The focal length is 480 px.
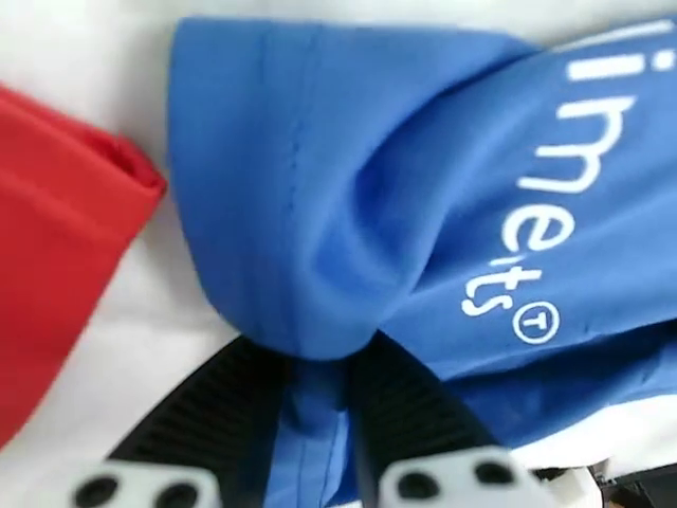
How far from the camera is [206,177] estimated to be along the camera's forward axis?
79 mm

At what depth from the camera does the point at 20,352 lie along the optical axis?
0.10 meters

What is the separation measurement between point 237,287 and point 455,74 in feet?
0.18

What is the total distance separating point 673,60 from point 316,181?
6.3cm

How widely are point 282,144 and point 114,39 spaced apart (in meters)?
0.03

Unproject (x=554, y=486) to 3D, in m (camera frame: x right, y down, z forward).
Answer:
(0.114, 0.120, 0.243)

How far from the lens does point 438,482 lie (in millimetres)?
72

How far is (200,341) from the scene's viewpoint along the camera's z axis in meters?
0.12

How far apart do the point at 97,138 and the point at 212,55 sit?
0.02 metres

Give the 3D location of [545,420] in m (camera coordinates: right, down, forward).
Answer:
(0.068, 0.054, 0.150)

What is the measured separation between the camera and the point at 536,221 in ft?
0.33

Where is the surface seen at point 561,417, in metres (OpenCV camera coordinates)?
(0.073, 0.053, 0.151)

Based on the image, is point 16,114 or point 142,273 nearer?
point 16,114

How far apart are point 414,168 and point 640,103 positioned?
1.64 inches

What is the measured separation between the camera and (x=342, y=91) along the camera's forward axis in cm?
7.2

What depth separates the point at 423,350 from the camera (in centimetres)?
13.2

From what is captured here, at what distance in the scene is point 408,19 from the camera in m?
0.07

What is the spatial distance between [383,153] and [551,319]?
0.249 ft

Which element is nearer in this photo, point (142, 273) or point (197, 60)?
point (197, 60)

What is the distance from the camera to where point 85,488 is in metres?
0.07

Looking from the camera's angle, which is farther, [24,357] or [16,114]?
[24,357]
